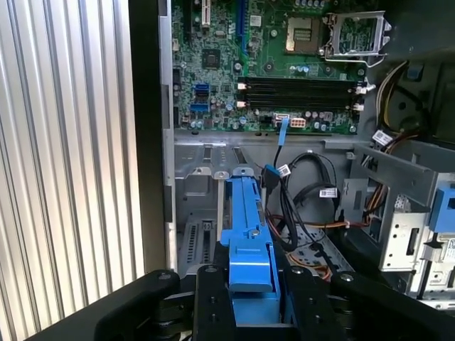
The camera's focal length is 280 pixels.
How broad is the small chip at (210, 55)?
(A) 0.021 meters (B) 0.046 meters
A
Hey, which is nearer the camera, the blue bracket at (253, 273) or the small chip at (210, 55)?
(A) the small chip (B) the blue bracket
B
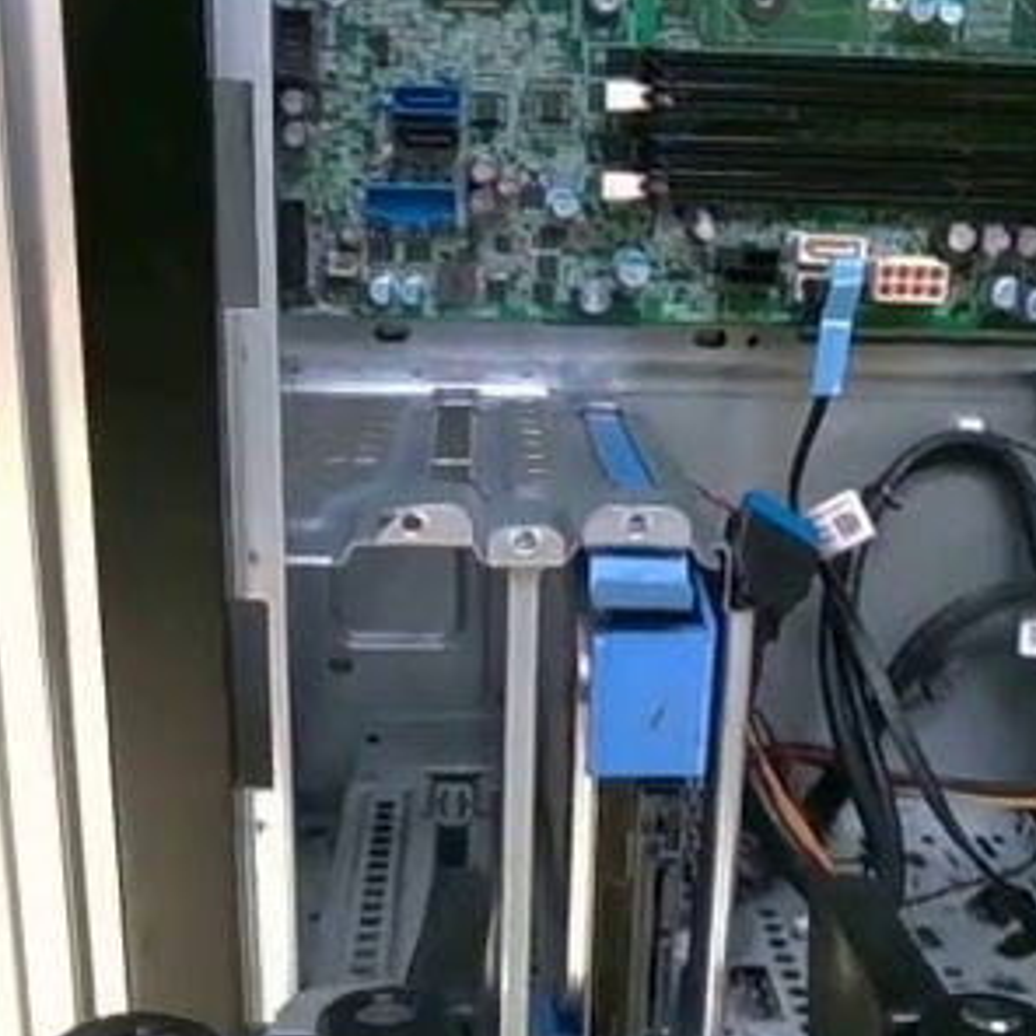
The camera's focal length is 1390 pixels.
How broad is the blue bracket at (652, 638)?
0.021 meters
